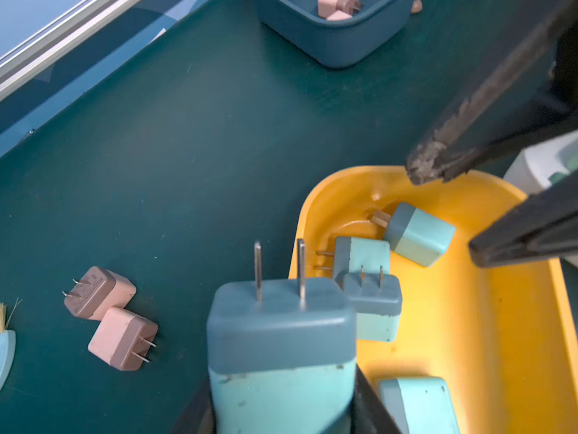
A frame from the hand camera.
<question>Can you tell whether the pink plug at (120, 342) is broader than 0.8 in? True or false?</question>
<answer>True.</answer>
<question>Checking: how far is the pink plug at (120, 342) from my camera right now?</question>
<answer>It's roughly 8.9 in from the lens.</answer>
